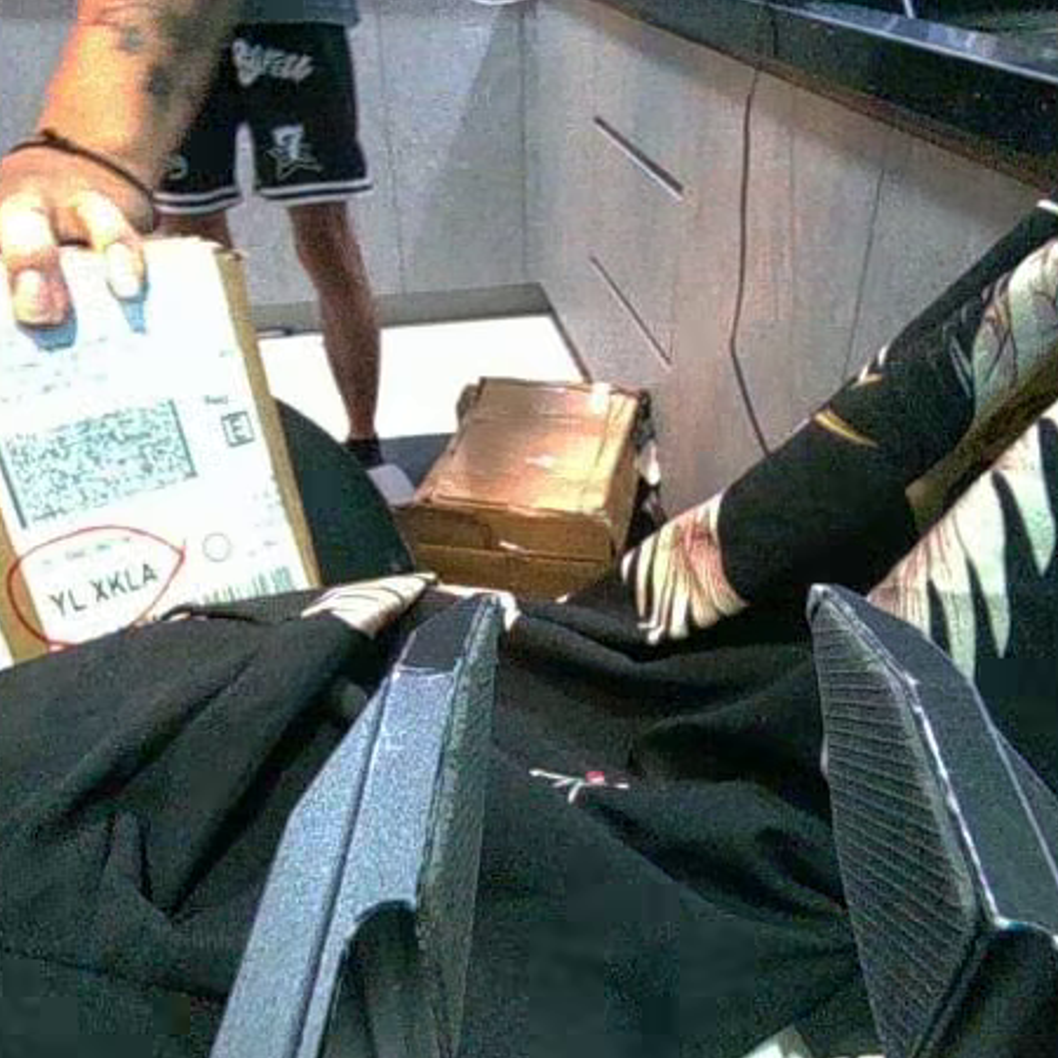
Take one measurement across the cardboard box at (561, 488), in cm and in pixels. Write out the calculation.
Physical size ≈ 25.3 cm
Edges: (435, 466), (634, 502)
Size in pixels = √((634 − 435)² + (502 − 466)²) = 202 px
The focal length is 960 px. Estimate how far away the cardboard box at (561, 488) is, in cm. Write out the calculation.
Distance = focal length × physical size ÷ size in pixels = 960 × 25.3 ÷ 202 = 120.2 cm
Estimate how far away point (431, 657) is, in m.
0.091
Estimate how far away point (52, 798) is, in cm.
20.7
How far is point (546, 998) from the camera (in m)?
0.203
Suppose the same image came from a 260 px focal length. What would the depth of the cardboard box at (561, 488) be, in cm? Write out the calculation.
Distance = focal length × physical size ÷ size in pixels = 260 × 25.3 ÷ 202 = 32.6 cm
